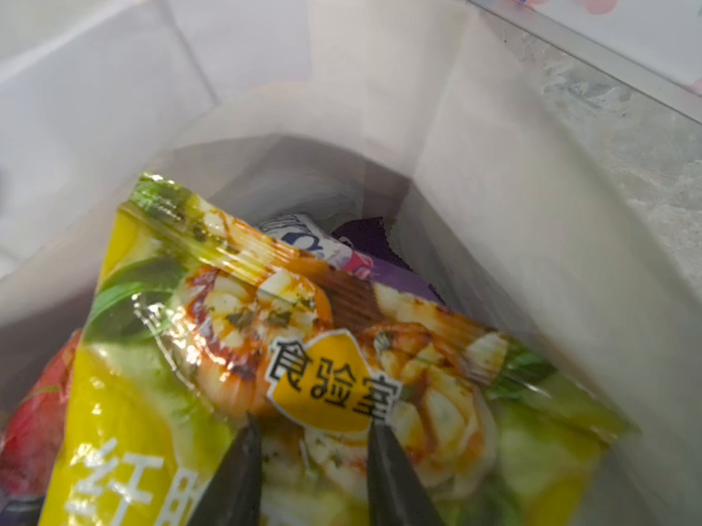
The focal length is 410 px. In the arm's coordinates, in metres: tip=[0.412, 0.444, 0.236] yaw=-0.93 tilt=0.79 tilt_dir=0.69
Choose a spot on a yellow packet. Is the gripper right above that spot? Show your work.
Yellow packet: at (226, 329)
Spot straight below the gripper: (310, 448)
Gap right in the image ≈ -0.019 m
Gap up in the image ≈ 0.024 m
Image right, in the arm's axes = (cos(yaw), sin(yaw)) = (cos(-0.93), sin(-0.93)) = (0.598, -0.802)
Image up, in the arm's axes = (-sin(yaw), cos(yaw)) = (0.802, 0.598)
Move = gap right · image right + gap up · image up = -0.019 · (0.598, -0.802) + 0.024 · (0.802, 0.598) = (0.008, 0.030) m
New position = tip + move = (0.412, 0.444) + (0.008, 0.030) = (0.420, 0.474) m
Distance to move = √(0.008² + 0.030²) = 0.031 m
Lined up (within 0.02 m)? 0.031 ≥ 0.02, so no
